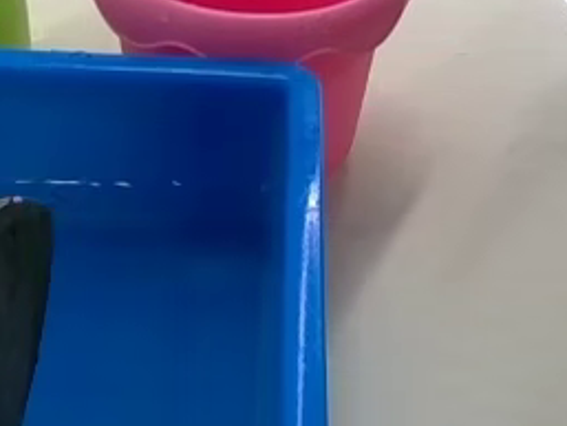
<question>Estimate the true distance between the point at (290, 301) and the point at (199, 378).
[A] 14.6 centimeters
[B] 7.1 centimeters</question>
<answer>[B] 7.1 centimeters</answer>
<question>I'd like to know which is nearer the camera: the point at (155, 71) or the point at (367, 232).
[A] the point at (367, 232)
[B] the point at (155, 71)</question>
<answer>[B] the point at (155, 71)</answer>
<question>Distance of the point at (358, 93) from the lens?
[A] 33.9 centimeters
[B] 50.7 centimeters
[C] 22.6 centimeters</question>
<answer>[A] 33.9 centimeters</answer>
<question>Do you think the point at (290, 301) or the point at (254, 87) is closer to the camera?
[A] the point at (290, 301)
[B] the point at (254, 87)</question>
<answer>[A] the point at (290, 301)</answer>
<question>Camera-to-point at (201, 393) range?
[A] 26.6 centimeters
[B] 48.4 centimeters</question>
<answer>[A] 26.6 centimeters</answer>
